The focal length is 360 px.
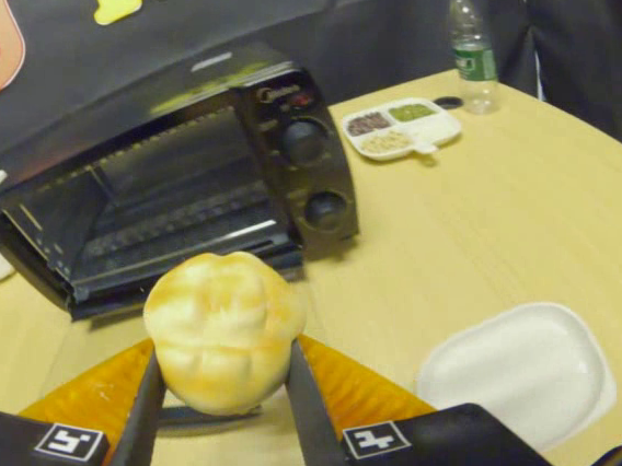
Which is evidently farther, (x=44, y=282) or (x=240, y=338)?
(x=44, y=282)

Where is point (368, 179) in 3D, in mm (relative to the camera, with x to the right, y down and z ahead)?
(74, -73, 432)

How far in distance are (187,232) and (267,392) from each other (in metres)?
0.281

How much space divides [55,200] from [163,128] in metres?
0.225

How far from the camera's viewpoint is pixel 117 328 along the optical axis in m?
0.331

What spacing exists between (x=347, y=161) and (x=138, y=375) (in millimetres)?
245

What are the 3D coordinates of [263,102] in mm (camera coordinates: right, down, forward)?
(-31, -108, 239)

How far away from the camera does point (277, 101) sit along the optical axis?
241 millimetres

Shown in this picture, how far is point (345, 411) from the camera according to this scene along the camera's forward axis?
3.61 inches

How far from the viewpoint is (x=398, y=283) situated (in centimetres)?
30.8

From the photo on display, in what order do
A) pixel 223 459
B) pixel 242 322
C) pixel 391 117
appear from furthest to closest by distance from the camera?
pixel 391 117, pixel 223 459, pixel 242 322

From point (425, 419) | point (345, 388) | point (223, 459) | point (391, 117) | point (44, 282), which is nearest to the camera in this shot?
point (425, 419)

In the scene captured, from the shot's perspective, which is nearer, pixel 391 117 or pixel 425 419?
pixel 425 419

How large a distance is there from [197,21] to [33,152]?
0.526 m

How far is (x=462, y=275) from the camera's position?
0.295 meters

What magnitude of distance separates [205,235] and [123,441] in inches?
11.90

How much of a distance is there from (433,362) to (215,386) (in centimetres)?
18.8

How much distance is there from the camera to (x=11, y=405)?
246mm

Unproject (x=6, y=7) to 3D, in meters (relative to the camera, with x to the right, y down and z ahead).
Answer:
(-0.651, -0.592, 0.393)

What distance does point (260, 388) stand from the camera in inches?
4.66

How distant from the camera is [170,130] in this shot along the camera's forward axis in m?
0.232

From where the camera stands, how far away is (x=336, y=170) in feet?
0.966

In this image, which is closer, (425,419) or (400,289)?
(425,419)
